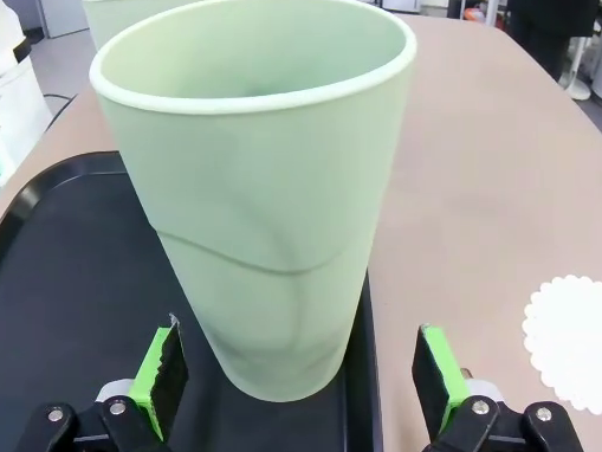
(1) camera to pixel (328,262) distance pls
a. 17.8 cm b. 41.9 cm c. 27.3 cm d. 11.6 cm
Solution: d.
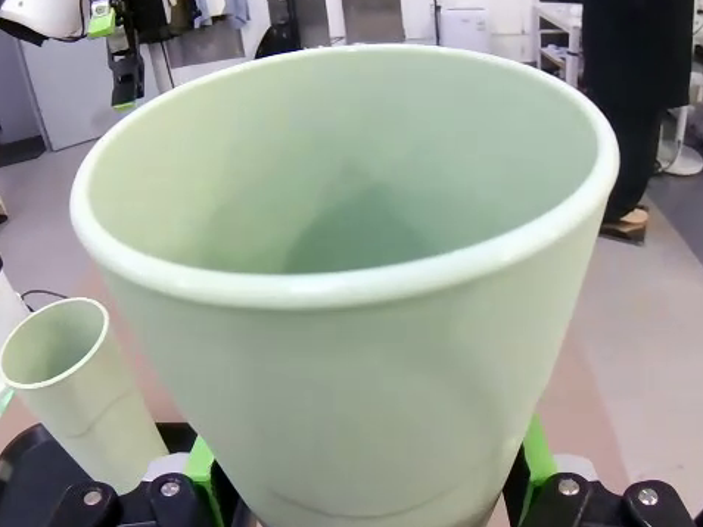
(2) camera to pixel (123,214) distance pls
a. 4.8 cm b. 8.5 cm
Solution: b.
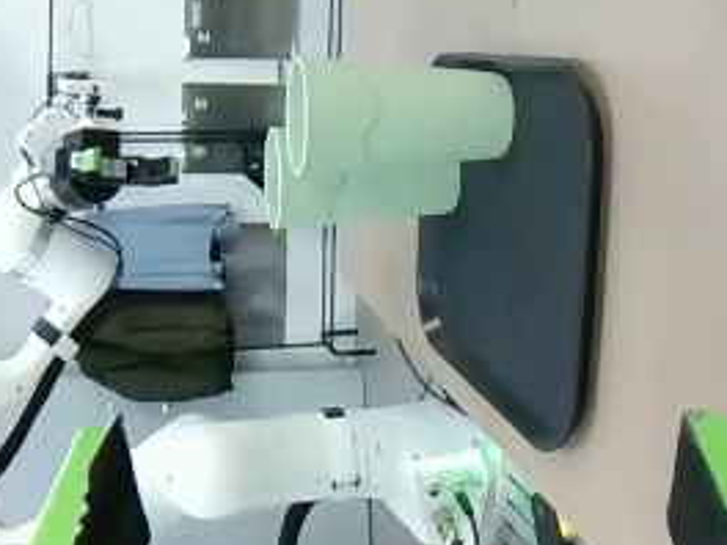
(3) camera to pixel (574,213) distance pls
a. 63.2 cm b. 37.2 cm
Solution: a.
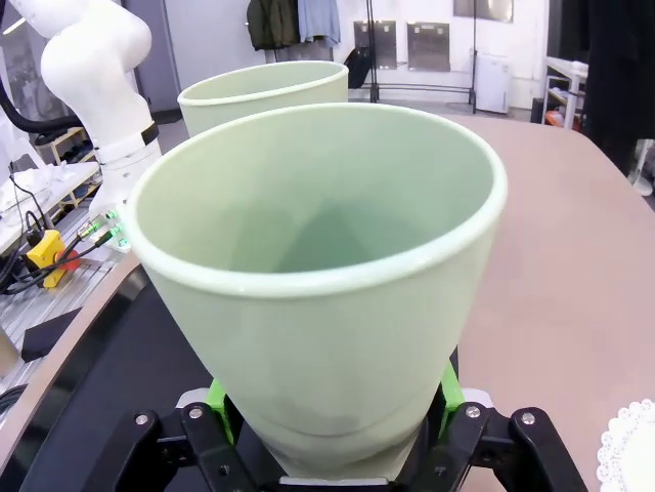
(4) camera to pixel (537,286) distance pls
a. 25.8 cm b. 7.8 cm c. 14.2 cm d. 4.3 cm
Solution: a.
